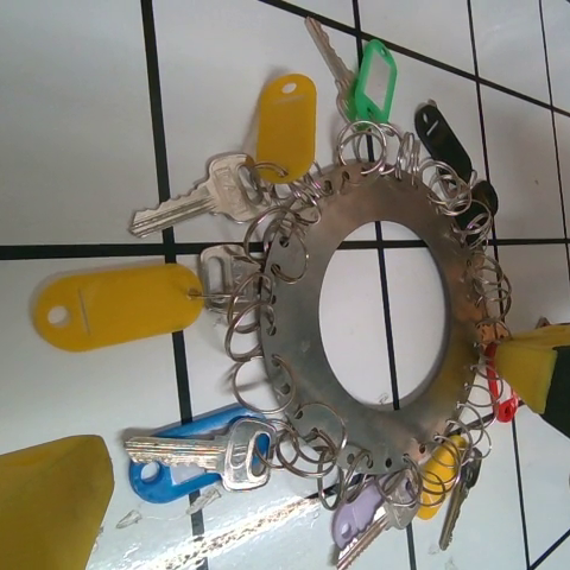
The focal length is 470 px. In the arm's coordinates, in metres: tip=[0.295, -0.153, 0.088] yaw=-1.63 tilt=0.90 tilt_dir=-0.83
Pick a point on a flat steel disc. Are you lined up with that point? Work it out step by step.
Flat steel disc: pixel (314, 392)
Where the gripper would land, going straight down: (180, 417)
Error right in the picture ≈ 0.054 m
Error up in the picture ≈ 0.005 m
Picture right, in the arm's axes = (cos(yaw), sin(yaw)) = (cos(-1.63), sin(-1.63)) = (-0.059, -0.998)
Picture up, in the arm's axes = (-sin(yaw), cos(yaw)) = (0.998, -0.059)
Move = error right × picture right + error up × picture up = 0.054 × (-0.059, -0.998) + 0.005 × (0.998, -0.059) = (0.002, -0.054) m
Target = tip + move = (0.295, -0.153) + (0.002, -0.054) = (0.297, -0.207) m
Length of the move = √(0.002² + (-0.054)²) = 0.054 m
Lined up (within 0.02 m)? 0.054 ≥ 0.02, so no
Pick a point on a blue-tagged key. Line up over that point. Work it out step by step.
Blue-tagged key: pixel (189, 457)
Where the gripper would land, going straight down: (180, 417)
Error right in the picture ≈ 0.004 m
Error up in the picture ≈ -0.014 m
Picture right, in the arm's axes = (cos(yaw), sin(yaw)) = (cos(-1.63), sin(-1.63)) = (-0.059, -0.998)
Picture up, in the arm's axes = (-sin(yaw), cos(yaw)) = (0.998, -0.059)
Move = error right × picture right + error up × picture up = 0.004 × (-0.059, -0.998) + (-0.014) × (0.998, -0.059) = (-0.014, -0.003) m
Target = tip + move = (0.295, -0.153) + (-0.014, -0.003) = (0.281, -0.156) m
Length of the move = √((-0.014)² + (-0.003)²) = 0.014 m
Lined up already (within 0.02 m)? 0.014 < 0.02, so yes
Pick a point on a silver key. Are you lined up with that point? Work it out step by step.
Silver key: pixel (195, 202)
Where the gripper would land, going straight down: (180, 417)
Error right in the picture ≈ 0.002 m
Error up in the picture ≈ 0.072 m
Picture right, in the arm's axes = (cos(yaw), sin(yaw)) = (cos(-1.63), sin(-1.63)) = (-0.059, -0.998)
Picture up, in the arm's axes = (-sin(yaw), cos(yaw)) = (0.998, -0.059)
Move = error right × picture right + error up × picture up = 0.002 × (-0.059, -0.998) + 0.072 × (0.998, -0.059) = (0.072, -0.006) m
Target = tip + move = (0.295, -0.153) + (0.072, -0.006) = (0.367, -0.159) m
Length of the move = √(0.072² + (-0.006)²) = 0.072 m
Lined up (within 0.02 m)? 0.072 ≥ 0.02, so no
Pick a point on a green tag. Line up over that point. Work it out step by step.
Green tag: pixel (373, 81)
Where the gripper would land, going straight down: (180, 417)
Error right in the picture ≈ 0.085 m
Error up in the picture ≈ 0.148 m
Picture right, in the arm's axes = (cos(yaw), sin(yaw)) = (cos(-1.63), sin(-1.63)) = (-0.059, -0.998)
Picture up, in the arm's axes = (-sin(yaw), cos(yaw)) = (0.998, -0.059)
Move = error right × picture right + error up × picture up = 0.085 × (-0.059, -0.998) + 0.148 × (0.998, -0.059) = (0.143, -0.094) m
Target = tip + move = (0.295, -0.153) + (0.143, -0.094) = (0.438, -0.247) m
Length of the move = √(0.143² + (-0.094)²) = 0.171 m
Lined up already (within 0.02 m)? 0.171 ≥ 0.02, so no
